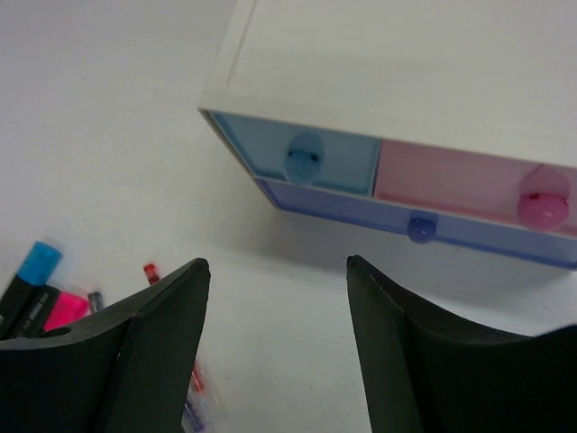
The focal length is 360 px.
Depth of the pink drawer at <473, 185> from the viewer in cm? 15.4cm
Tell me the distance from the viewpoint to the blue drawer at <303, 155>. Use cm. 17.0cm
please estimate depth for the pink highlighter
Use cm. 29.5cm
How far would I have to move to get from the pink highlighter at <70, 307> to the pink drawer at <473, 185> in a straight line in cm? 31.1cm
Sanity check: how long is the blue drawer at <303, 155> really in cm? 7.1cm
